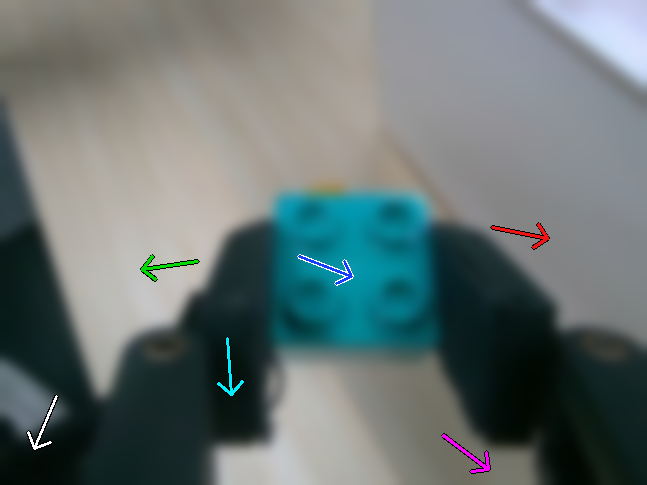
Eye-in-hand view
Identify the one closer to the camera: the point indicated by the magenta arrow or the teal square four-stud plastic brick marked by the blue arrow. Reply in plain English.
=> Should be the teal square four-stud plastic brick marked by the blue arrow.
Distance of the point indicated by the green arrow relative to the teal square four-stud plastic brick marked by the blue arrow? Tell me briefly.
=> Best guess: 20.1 cm.
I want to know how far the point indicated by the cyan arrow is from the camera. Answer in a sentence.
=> The point indicated by the cyan arrow sits about 7.5 cm away.
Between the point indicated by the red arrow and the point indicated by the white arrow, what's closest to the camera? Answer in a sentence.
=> That would be the point indicated by the white arrow.
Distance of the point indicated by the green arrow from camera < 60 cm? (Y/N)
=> Y
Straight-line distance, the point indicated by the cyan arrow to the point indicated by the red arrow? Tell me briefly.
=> About 14.5 cm, straight-line.
